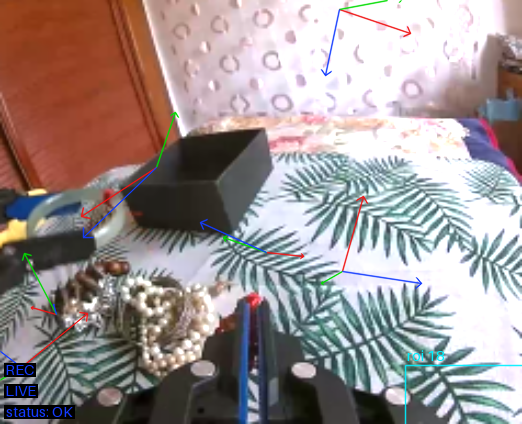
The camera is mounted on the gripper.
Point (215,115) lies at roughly 2289 millimetres from the camera.
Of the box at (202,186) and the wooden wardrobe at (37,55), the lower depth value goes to the box.
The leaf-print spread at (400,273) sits 197 millimetres from the camera.
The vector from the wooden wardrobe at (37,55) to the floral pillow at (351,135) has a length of 1267 millimetres.
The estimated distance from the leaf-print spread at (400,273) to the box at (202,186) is 175 millimetres.
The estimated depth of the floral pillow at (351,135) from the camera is 1166 millimetres.
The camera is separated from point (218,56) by 1998 millimetres.
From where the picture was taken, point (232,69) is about 2037 millimetres away.
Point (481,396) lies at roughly 107 millimetres from the camera.
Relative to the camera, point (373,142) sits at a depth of 1079 millimetres.
